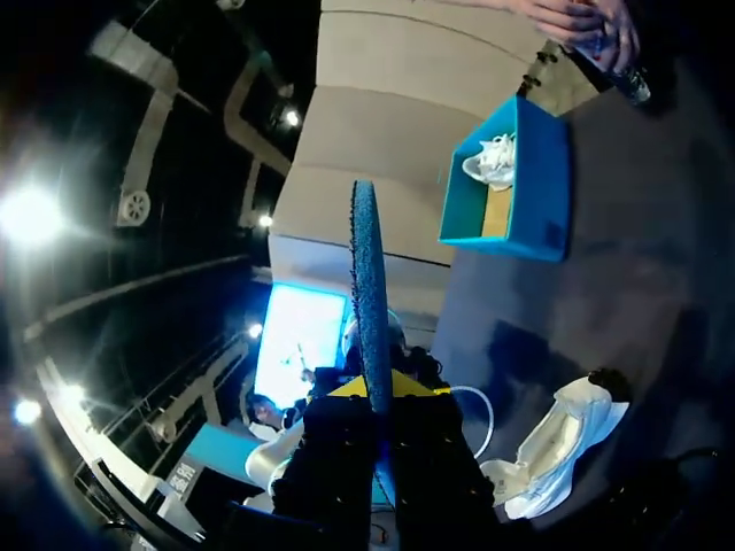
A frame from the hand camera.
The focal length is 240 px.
The depth of pixel (575, 186) is 0.32 m.
As the crow flies, pixel (182, 212) to pixel (400, 116) is 3.65 m.
The direct distance between pixel (377, 96) and pixel (227, 364) works out to 6.07 m.
